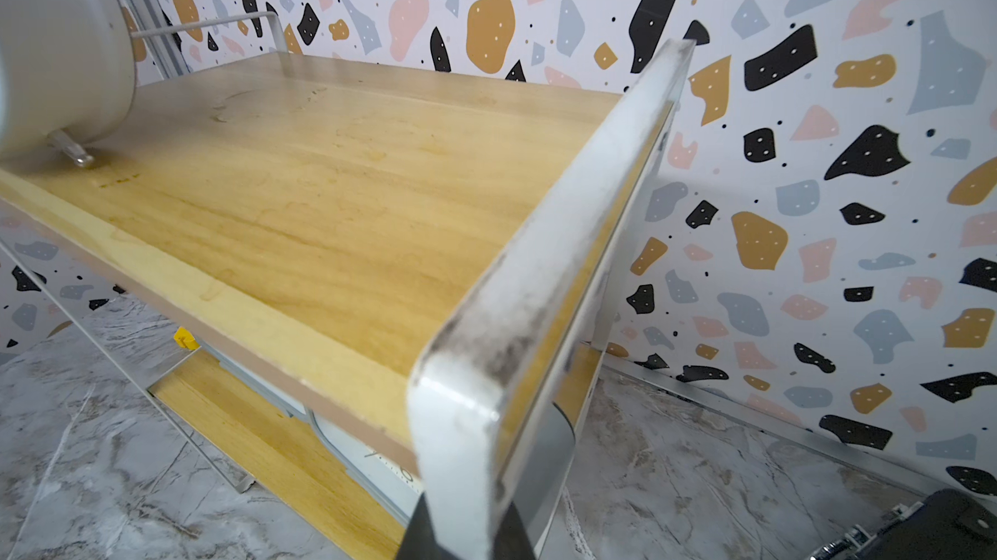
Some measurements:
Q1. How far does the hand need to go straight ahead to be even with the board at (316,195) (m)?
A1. It's 0.064 metres.

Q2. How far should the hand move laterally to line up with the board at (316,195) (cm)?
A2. That's 5.2 centimetres left.

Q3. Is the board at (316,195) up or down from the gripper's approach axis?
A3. Move up.

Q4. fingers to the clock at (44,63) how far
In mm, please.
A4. The clock at (44,63) is 190 millimetres away.

